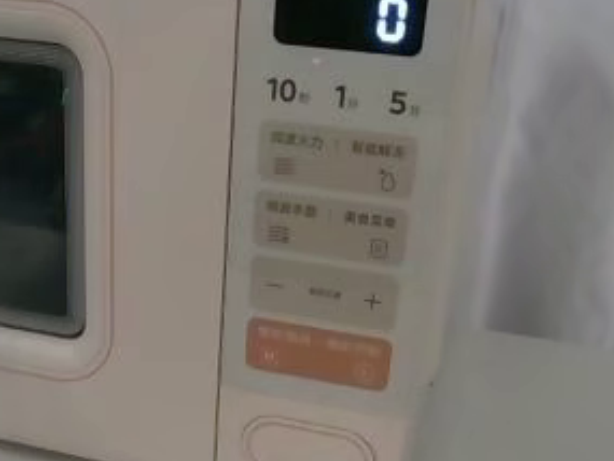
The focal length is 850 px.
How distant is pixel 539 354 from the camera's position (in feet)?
1.847

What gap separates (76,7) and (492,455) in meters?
0.296

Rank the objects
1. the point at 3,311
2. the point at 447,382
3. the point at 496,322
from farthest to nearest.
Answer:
1. the point at 496,322
2. the point at 447,382
3. the point at 3,311

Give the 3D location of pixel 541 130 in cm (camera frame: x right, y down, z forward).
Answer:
(17.1, -7.2, 63.2)

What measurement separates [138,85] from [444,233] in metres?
0.128

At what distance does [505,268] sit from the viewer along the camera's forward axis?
26.24 inches

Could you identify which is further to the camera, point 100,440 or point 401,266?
point 100,440

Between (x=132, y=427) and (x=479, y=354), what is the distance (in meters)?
0.265

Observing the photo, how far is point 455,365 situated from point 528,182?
0.176 metres

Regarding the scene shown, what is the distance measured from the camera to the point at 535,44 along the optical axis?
2.021 feet

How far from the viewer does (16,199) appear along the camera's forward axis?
35.5 centimetres

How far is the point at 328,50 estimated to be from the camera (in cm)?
30.3

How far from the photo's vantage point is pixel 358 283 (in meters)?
0.324

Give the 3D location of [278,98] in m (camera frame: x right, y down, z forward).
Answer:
(-0.010, -0.047, 0.311)

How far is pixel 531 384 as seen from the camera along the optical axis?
20.53 inches

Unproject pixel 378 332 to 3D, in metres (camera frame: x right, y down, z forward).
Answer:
(0.027, 0.040, 0.328)

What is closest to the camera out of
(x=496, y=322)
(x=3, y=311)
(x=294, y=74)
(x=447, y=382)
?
(x=294, y=74)

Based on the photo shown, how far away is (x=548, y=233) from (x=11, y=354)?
0.423m

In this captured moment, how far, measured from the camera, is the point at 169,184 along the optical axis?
13.05 inches

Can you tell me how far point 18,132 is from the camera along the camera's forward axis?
345 millimetres

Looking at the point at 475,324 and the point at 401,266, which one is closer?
the point at 401,266

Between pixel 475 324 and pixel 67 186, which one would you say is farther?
pixel 475 324

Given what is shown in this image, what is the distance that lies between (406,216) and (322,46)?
68 millimetres
